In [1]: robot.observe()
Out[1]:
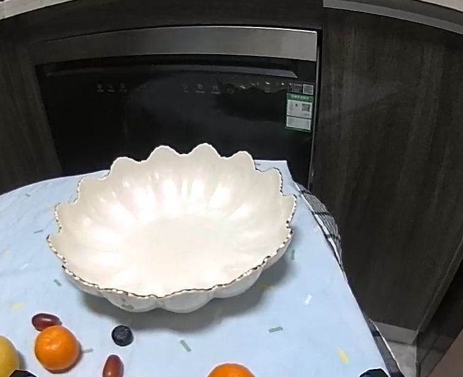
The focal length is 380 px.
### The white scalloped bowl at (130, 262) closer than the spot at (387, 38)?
Yes

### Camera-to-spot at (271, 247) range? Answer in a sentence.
The estimated depth of the spot at (271, 247) from the camera is 0.409 metres.

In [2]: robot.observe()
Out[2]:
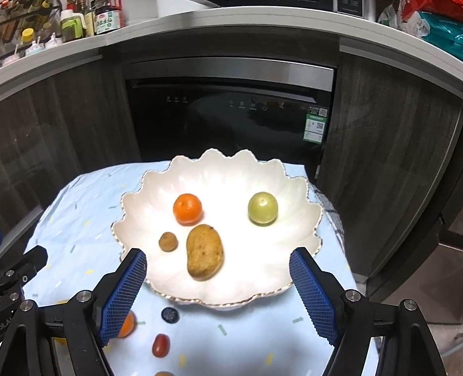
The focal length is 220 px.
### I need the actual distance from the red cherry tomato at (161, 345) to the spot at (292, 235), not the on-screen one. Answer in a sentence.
The segment joining the red cherry tomato at (161, 345) and the spot at (292, 235) has a length of 0.227 metres.

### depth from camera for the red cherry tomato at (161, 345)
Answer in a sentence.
The distance between the camera and the red cherry tomato at (161, 345) comes out to 0.191 metres.

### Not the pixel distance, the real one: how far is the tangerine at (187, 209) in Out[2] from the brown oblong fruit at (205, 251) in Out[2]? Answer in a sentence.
The direct distance between the tangerine at (187, 209) in Out[2] and the brown oblong fruit at (205, 251) in Out[2] works out to 0.084 metres.

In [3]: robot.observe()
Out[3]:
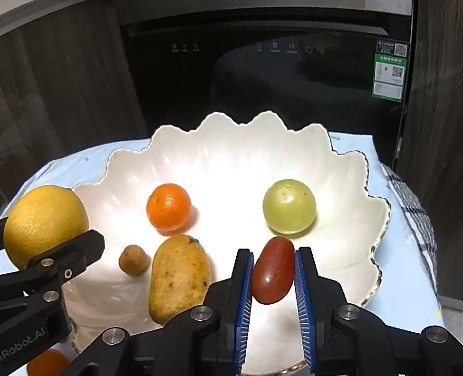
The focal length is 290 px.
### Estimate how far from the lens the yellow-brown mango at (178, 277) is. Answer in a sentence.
Relative to the camera, the yellow-brown mango at (178, 277) sits at a depth of 0.207 metres.

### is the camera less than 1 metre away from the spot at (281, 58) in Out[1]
Yes

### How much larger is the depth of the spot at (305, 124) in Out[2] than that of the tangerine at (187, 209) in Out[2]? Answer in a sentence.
The depth offset of the spot at (305, 124) in Out[2] relative to the tangerine at (187, 209) in Out[2] is 0.134 metres.

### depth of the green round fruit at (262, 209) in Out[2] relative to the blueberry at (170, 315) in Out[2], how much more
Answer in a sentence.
The front-to-back separation from the blueberry at (170, 315) in Out[2] back to the green round fruit at (262, 209) in Out[2] is 0.097 metres.

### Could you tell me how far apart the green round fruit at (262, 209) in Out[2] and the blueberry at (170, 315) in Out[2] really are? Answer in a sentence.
A string stretched from the green round fruit at (262, 209) in Out[2] to the blueberry at (170, 315) in Out[2] would measure 0.194 metres.

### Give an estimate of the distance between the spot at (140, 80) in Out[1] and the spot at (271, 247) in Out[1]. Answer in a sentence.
From the spot at (140, 80) in Out[1] to the spot at (271, 247) in Out[1] it is 0.441 metres.

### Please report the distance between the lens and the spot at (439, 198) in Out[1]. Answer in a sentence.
As far as I can tell, the spot at (439, 198) in Out[1] is 0.608 metres from the camera.

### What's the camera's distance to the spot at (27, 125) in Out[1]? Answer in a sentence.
The camera is separated from the spot at (27, 125) in Out[1] by 0.792 metres.

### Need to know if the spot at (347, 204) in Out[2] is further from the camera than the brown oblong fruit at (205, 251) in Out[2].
Yes

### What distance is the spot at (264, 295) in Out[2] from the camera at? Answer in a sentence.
The camera is separated from the spot at (264, 295) in Out[2] by 0.200 metres.

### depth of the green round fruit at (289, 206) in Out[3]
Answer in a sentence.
The green round fruit at (289, 206) in Out[3] lies at roughly 0.239 metres from the camera.

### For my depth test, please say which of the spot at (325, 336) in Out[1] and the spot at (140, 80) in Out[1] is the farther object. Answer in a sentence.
Comparing the spot at (140, 80) in Out[1] and the spot at (325, 336) in Out[1], the more distant object is the spot at (140, 80) in Out[1].

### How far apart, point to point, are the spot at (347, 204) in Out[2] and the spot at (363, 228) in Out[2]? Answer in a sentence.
A straight line from the spot at (347, 204) in Out[2] to the spot at (363, 228) in Out[2] would be 0.105 metres long.

